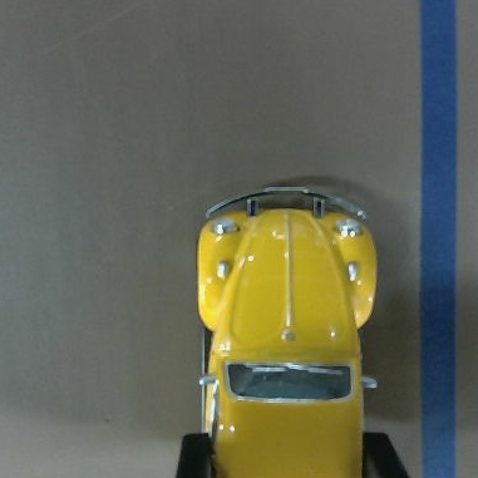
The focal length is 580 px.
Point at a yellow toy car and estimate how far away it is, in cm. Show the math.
Pixel: (286, 377)
Endpoints: (206, 375), (360, 375)
Apparent span = 360 - 206 = 154 px
True span ≈ 3.8 cm
Distance from the camera = focal length · true span / apparent span = 580 · 3.8 / 154 = 14.3 cm
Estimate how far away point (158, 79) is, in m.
0.17
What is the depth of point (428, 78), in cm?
16.7
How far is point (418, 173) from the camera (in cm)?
17.1
